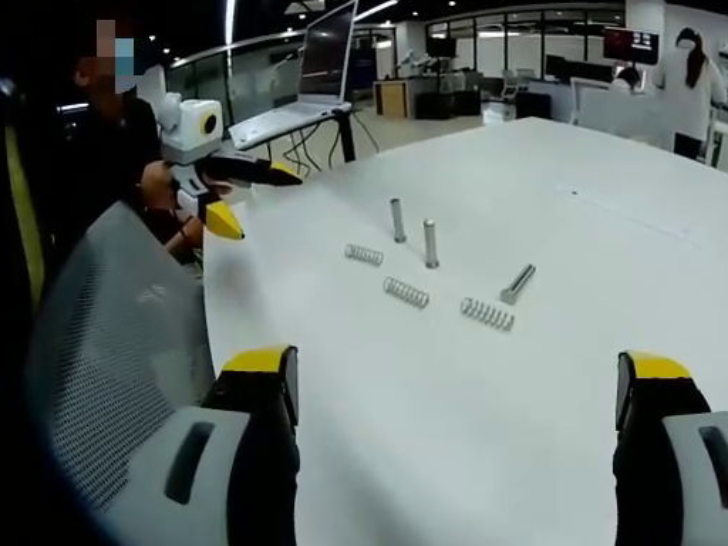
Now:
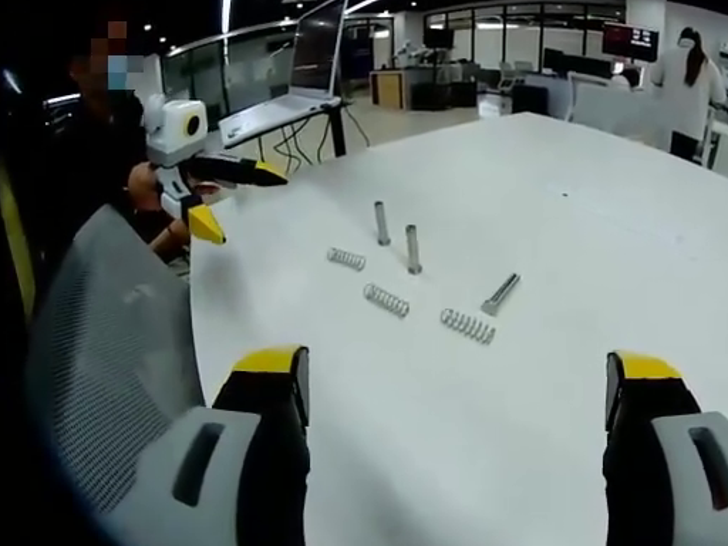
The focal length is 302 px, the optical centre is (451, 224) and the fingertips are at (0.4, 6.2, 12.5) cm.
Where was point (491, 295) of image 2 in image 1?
[508, 284]
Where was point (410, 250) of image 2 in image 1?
[427, 246]
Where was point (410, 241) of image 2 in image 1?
[427, 236]
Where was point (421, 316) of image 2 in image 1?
[441, 306]
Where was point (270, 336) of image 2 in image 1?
[281, 332]
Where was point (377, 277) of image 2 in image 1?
[395, 272]
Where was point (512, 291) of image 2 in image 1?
[529, 281]
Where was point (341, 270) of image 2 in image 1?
[359, 266]
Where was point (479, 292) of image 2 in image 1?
[497, 282]
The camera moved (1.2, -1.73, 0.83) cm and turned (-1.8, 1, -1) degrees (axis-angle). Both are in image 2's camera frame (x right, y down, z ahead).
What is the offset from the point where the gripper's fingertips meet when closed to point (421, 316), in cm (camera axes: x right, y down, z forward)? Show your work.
Match in image 1: (441, 306)
Lens distortion: small
Without the rotation = (441, 306) rotated by (1.8, -1, 1) degrees = (434, 296)
Disparity in y = 296 − 316 = -20 px
Pixels from centre = 296 − 224 = 72 px
Depth = (focal length × move down − pixels from centre × move ahead) / disparity = (302 × (-1.73) − 72 × 0.83) / (-20) = (-522.46 − 59.76) / (-20) = -582.22 / (-20) = 29.1 cm
Right of the camera ≈ -3.0 cm
Down from the camera ≈ 9.2 cm
From the fingertips = (right, down, depth) − fingertips = (-3.0, 9.2, 29.1) − (0.4, 6.2, 12.5) = (-3.4, 3.0, 16.6) cm
Would the fingertips close on that exact spot? no
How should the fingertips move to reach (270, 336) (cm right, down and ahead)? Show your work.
Match in image 1: (281, 332)
Lens distortion: too large to triangulate
Depth ≈ 25.0 cm
Right of the camera ≈ -18.3 cm
Down from the camera ≈ 11.3 cm
From the fingertips = (right, down, depth) − fingertips = (-18.3, 11.3, 25.0) − (0.4, 6.2, 12.5) = (-18.7, 5.1, 12.5) cm
Would the fingertips close on that exact spot? no
